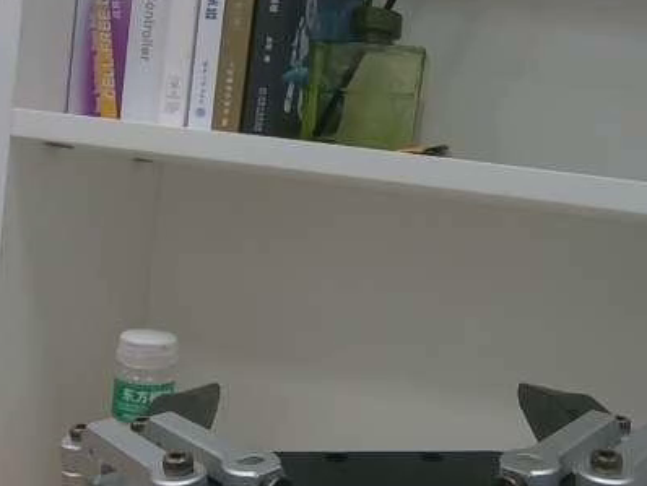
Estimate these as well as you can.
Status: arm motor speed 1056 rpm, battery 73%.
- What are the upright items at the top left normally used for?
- Reading.
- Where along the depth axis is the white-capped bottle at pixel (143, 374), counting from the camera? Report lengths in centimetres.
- Approximately 43.3 cm
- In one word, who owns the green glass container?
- Unknown.
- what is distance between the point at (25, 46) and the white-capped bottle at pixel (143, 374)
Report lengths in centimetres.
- Approximately 23.1 cm
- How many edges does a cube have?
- Twelve edges.
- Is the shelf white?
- Yes, it's white.
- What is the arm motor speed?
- 1056 rpm.
